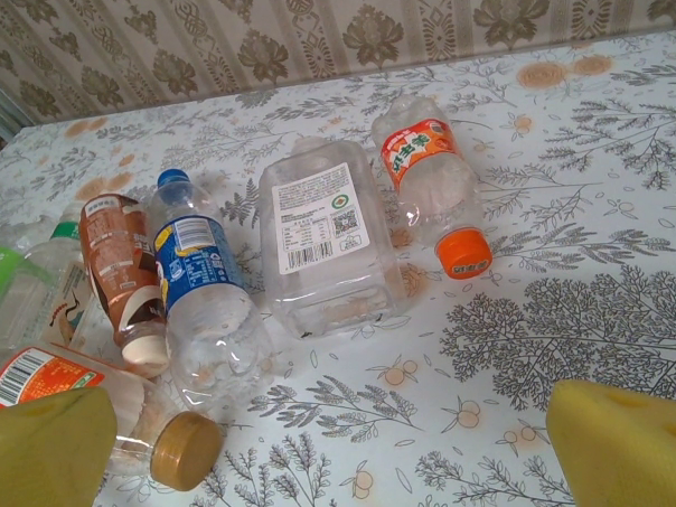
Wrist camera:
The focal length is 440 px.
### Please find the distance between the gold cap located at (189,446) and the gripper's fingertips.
Estimated at 0.185m.

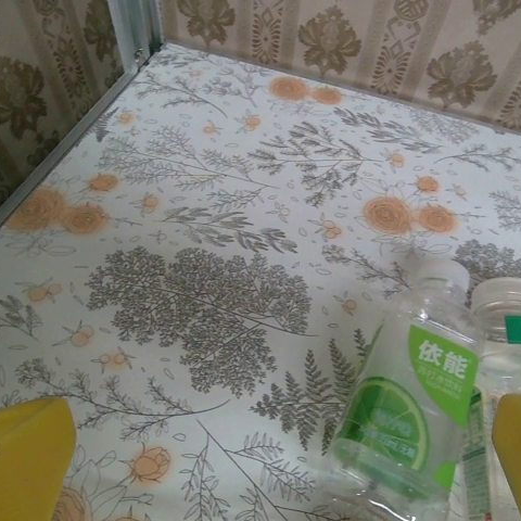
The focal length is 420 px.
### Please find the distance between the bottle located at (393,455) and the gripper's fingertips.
Estimated at 0.128m.

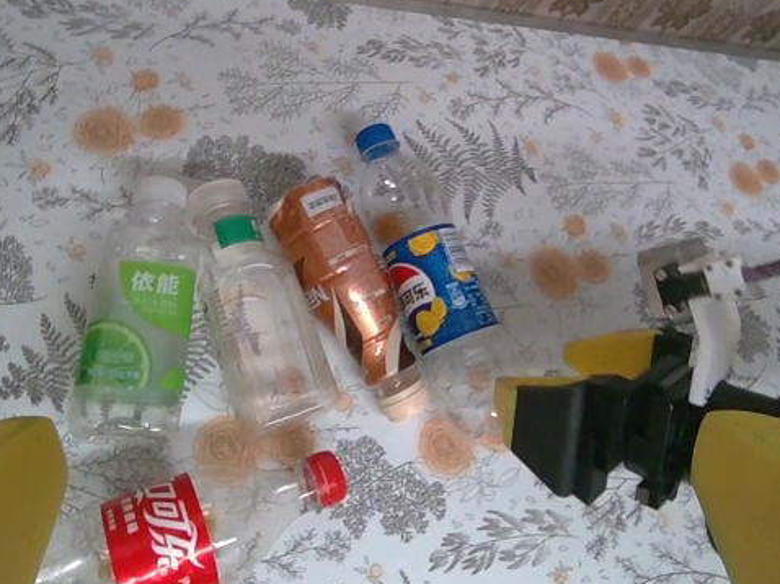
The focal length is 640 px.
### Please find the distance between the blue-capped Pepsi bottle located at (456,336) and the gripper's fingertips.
Estimated at 0.323m.

